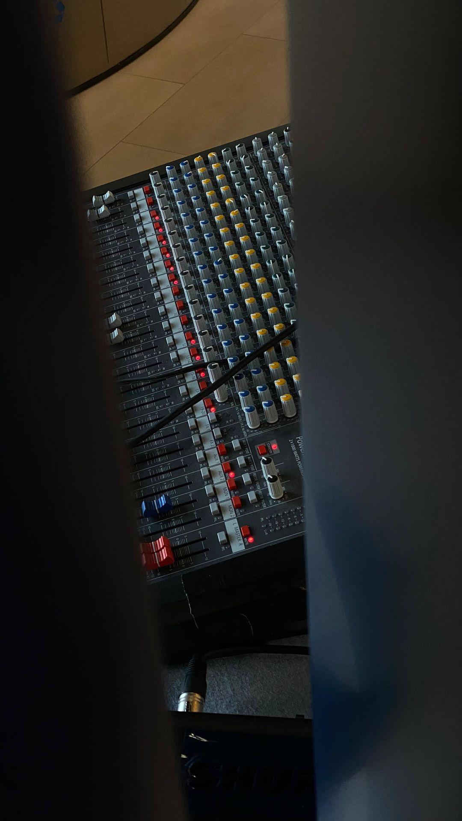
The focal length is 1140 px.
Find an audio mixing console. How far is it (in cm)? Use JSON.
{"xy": [188, 340], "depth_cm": 162.9}
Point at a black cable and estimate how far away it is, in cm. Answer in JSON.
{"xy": [213, 386], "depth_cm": 153.9}
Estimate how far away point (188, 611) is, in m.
1.42
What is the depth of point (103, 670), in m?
0.66
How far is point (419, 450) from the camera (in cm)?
68.2
